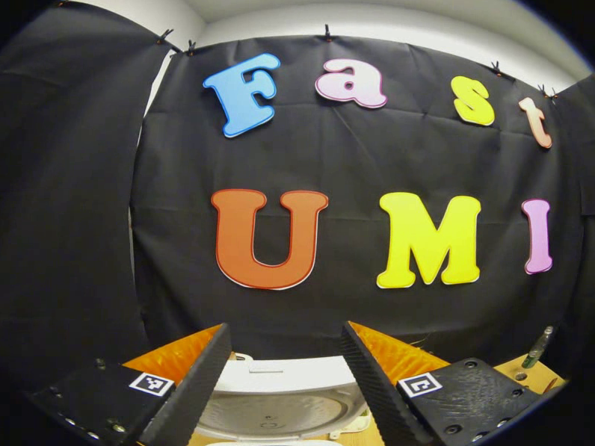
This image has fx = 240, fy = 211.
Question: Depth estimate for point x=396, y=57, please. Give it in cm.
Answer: about 60.1 centimetres

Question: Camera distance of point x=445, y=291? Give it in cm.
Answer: about 56.2 centimetres

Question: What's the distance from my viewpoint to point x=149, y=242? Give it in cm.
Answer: about 59.1 centimetres

